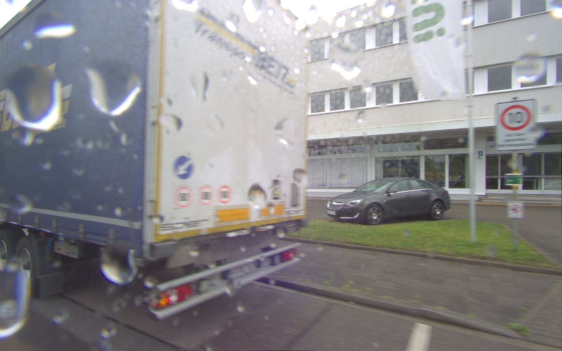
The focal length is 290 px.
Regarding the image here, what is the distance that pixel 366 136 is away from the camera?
17.1 metres

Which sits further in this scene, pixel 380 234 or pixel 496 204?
pixel 496 204

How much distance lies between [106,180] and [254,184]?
142 centimetres

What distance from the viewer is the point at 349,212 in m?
8.90

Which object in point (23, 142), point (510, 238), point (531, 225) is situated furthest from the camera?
point (531, 225)

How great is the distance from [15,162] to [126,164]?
270cm

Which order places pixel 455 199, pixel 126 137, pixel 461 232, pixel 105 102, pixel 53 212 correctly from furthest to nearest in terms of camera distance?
pixel 455 199, pixel 461 232, pixel 53 212, pixel 105 102, pixel 126 137

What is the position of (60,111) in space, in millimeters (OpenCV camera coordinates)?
(-2375, -714, 3089)

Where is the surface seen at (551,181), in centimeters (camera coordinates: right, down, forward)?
(1422, 2, 1511)

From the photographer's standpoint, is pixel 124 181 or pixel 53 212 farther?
pixel 53 212

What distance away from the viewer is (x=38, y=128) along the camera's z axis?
343cm

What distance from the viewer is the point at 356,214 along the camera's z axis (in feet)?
29.1

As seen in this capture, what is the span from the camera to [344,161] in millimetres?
19699

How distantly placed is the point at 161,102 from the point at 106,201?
39.6 inches

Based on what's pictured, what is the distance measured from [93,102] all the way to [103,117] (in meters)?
0.23

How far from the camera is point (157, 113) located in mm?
2149

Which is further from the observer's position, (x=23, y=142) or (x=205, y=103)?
(x=23, y=142)

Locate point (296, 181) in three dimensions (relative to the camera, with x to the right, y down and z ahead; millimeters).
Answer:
(211, 11, 4037)

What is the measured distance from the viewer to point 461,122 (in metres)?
14.7

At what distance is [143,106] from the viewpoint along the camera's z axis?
2.28m

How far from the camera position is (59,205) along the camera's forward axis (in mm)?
2966

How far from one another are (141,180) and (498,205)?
16.7m

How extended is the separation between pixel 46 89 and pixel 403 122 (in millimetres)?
17853
